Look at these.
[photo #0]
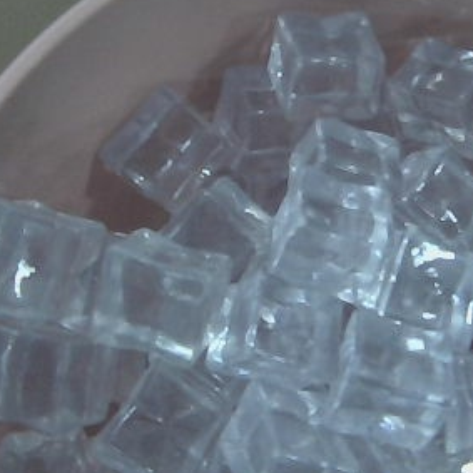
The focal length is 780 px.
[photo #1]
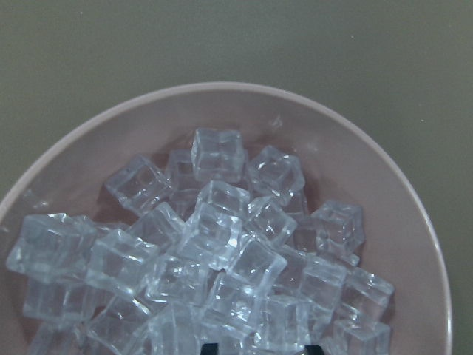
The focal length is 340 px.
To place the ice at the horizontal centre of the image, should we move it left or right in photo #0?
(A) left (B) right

A

